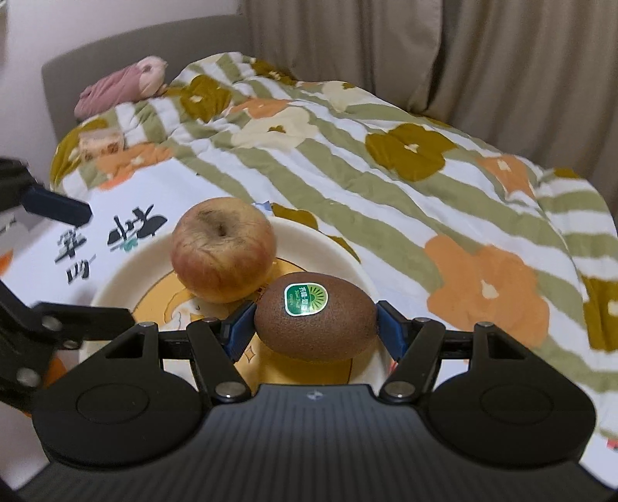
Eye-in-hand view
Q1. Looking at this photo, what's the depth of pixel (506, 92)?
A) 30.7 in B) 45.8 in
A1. A) 30.7 in

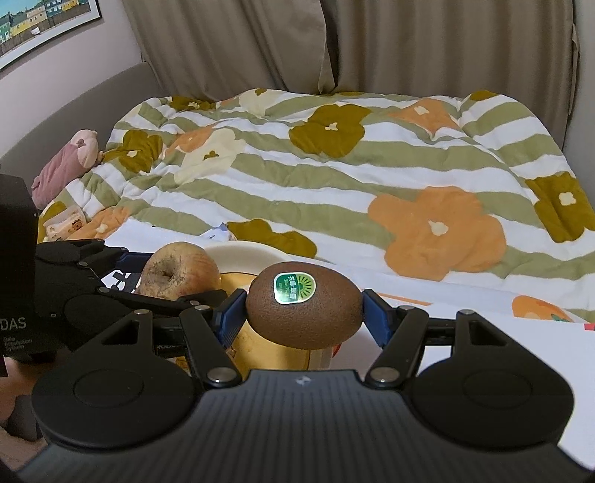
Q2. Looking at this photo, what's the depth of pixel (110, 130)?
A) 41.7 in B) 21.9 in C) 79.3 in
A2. A) 41.7 in

